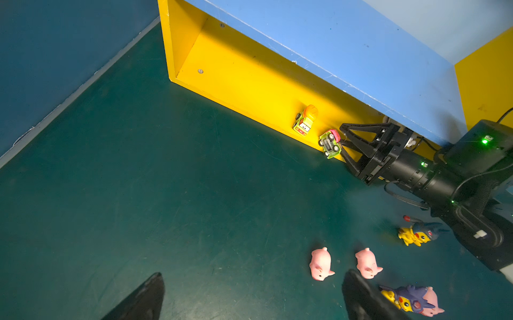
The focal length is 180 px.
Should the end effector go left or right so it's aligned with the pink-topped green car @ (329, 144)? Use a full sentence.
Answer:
Aligning the TCP with the pink-topped green car @ (329, 144) requires a shift to the right.
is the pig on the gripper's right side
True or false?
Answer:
True.
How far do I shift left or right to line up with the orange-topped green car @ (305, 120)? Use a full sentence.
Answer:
I need to move sideways to line up with the orange-topped green car @ (305, 120), and the move is 9.6 centimetres right.
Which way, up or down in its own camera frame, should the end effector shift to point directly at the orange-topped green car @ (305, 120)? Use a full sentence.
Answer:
To aim directly at the orange-topped green car @ (305, 120), the end effector must shift, in its own camera frame, up.
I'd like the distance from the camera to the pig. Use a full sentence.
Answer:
From the viewpoint of this photo, the pig is 28.7 centimetres away.
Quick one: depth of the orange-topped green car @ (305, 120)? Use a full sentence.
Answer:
Along the camera's viewing axis, the orange-topped green car @ (305, 120) is 32.9 centimetres out.
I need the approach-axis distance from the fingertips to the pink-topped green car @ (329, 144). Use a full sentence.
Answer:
Along the tool axis, the pink-topped green car @ (329, 144) sits beyond the tool tip by 27.3 centimetres.
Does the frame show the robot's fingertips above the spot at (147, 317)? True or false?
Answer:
True.
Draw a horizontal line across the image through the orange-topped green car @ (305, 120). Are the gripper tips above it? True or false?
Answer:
False.
